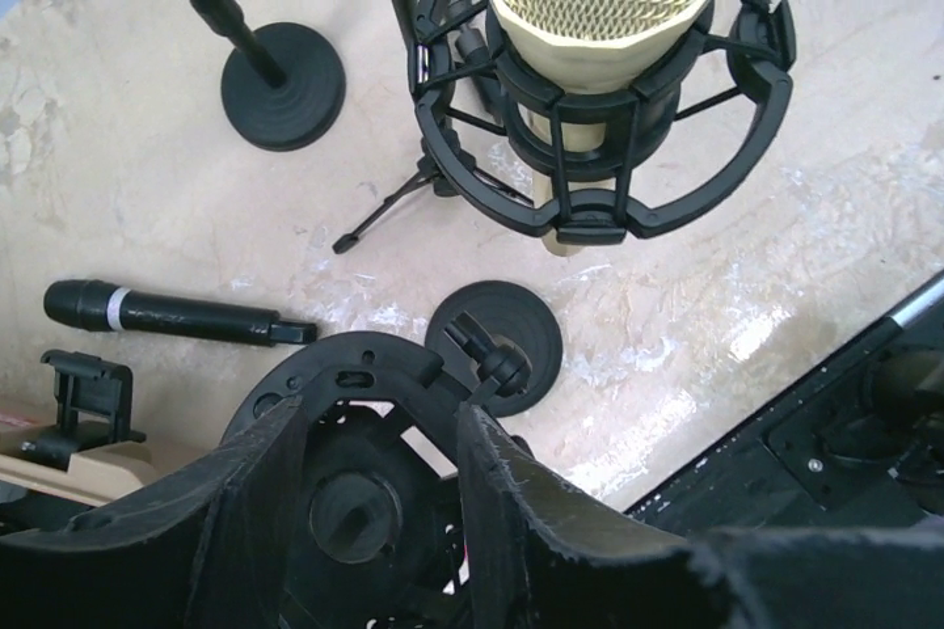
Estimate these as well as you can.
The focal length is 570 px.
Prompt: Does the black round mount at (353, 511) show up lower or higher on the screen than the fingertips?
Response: In the image, the black round mount at (353, 511) appears lower than the fingertips.

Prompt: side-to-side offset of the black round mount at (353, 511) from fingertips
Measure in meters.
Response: Maybe 0.012 m to the left.

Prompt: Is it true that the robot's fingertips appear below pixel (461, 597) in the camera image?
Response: No.

